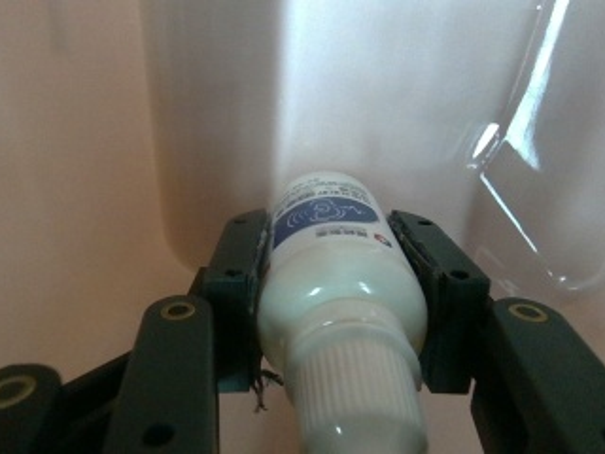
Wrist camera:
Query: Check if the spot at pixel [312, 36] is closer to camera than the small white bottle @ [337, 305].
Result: No
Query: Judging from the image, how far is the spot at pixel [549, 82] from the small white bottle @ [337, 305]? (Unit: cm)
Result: I'd say 8.3 cm.
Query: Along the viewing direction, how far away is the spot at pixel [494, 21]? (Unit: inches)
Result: The depth is 3.9 in.
